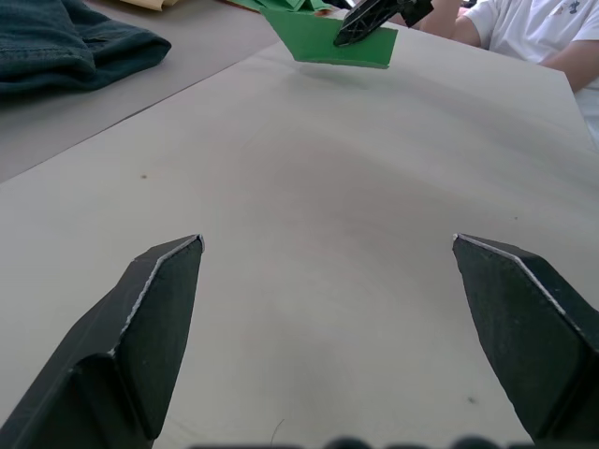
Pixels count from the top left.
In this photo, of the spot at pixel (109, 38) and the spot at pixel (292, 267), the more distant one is the spot at pixel (109, 38).
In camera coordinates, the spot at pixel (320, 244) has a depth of 22.5 cm.
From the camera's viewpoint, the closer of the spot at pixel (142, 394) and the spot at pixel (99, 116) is the spot at pixel (142, 394).
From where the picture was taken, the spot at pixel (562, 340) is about 6.2 cm away.
